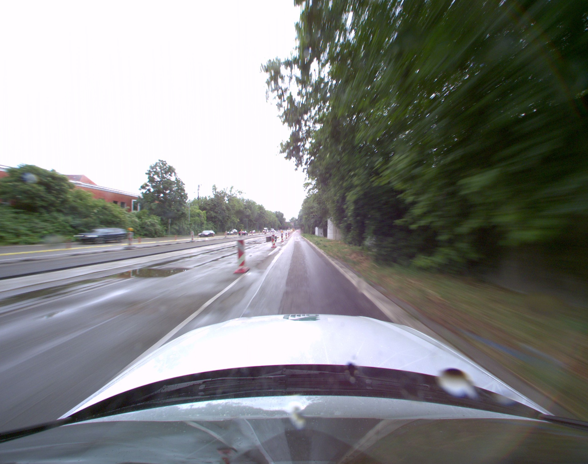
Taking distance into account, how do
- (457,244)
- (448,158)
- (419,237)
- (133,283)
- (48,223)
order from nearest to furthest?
(448,158)
(457,244)
(133,283)
(419,237)
(48,223)

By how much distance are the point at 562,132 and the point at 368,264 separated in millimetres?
5788

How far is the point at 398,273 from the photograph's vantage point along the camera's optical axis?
6.90 meters

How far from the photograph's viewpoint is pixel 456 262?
6721 millimetres

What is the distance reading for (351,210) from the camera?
27.6 feet

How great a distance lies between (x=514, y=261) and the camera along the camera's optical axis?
17.8ft

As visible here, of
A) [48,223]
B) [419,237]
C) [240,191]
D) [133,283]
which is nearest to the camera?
[133,283]

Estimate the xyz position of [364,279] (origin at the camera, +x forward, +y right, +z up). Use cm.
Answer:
(612, 184, -134)

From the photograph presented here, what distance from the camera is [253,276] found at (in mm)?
7633

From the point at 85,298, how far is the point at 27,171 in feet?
104

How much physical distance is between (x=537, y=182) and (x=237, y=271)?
7975mm

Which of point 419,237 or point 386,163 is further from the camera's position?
point 419,237

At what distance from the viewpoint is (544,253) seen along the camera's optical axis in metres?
4.89

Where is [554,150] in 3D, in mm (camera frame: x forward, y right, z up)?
(3342, 3896, 1202)

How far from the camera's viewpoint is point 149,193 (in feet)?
131

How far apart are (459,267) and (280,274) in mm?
5612

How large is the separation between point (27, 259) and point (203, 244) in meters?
13.6

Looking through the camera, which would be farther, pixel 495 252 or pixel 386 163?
pixel 495 252

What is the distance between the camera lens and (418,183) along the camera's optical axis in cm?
465

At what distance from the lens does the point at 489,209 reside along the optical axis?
14.8 ft

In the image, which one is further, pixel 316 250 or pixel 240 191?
pixel 240 191

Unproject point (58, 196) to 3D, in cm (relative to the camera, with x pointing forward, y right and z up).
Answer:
(2484, -2705, 375)

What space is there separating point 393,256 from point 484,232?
2853 millimetres
